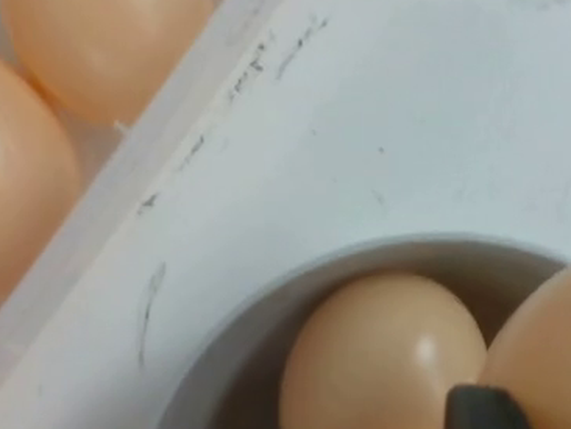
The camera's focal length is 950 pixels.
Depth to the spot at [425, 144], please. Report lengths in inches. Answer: 8.5
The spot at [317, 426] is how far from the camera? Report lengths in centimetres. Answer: 17.8
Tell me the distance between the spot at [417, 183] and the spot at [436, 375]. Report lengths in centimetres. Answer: 5.6
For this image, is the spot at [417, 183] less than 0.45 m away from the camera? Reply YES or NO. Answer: YES.
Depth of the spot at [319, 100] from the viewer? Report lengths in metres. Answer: 0.219
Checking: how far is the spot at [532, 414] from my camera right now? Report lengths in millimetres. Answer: 119
